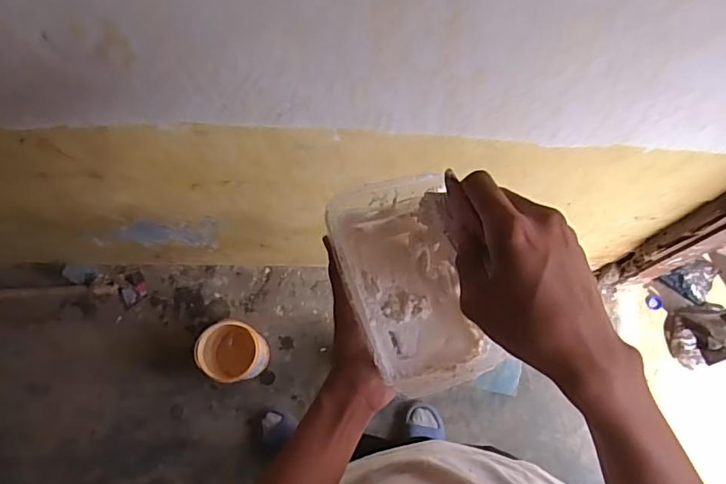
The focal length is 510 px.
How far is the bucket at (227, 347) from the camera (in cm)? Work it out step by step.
Opposite edges: (193, 351), (270, 351)
Physical size ≈ 21.5 cm
Apparent size = 270 - 193 = 77 px
Distance from the camera = focal length · physical size / apparent size = 510 · 21.5 / 77 = 142.4 cm
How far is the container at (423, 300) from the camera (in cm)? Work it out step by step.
Opposite edges: (375, 183), (450, 388)
Physical size ≈ 18.7 cm
Apparent size = √((450 - 375)² + (388 - 183)²) = 218 px
Distance from the camera = focal length · physical size / apparent size = 510 · 18.7 / 218 = 43.7 cm
